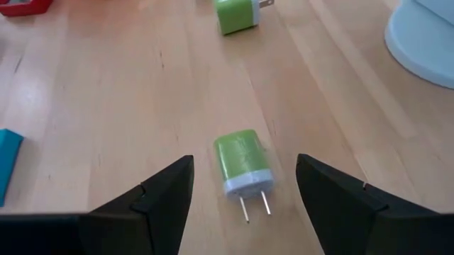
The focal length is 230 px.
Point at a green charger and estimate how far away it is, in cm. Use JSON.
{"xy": [240, 151], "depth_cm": 13.4}
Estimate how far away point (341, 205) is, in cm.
7.2
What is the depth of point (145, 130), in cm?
18.6
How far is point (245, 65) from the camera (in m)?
0.202
